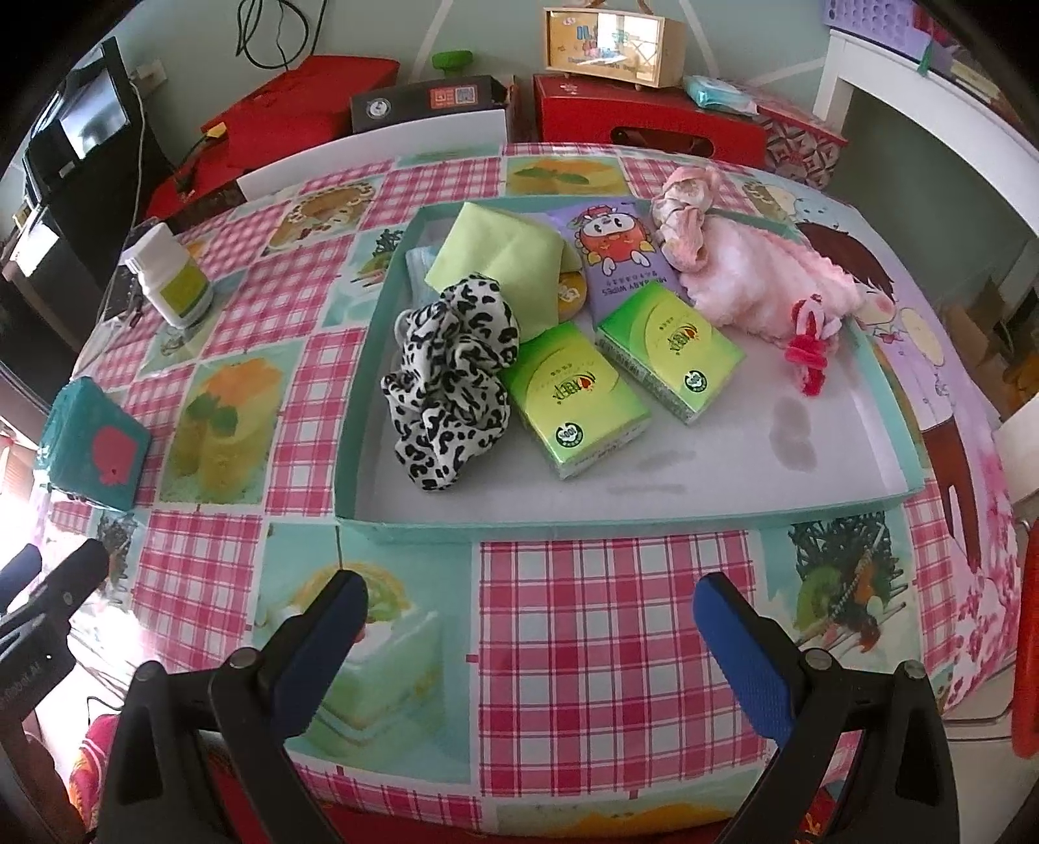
1. If I want to set a napkin beside the leopard-print scrunchie on the side away from the purple baby wipes pack, which side of the leopard-print scrunchie is that in the image, right or left?
Left.
2. If the purple baby wipes pack were packed so it is in the same image column as the leopard-print scrunchie, would that mean pushing it right?
No.
3. If a pan meant to centre the pink fluffy cloth at (745, 276) went the wrong way, which edge of the view would the pink fluffy cloth at (745, 276) drift toward, left or right?
Right.
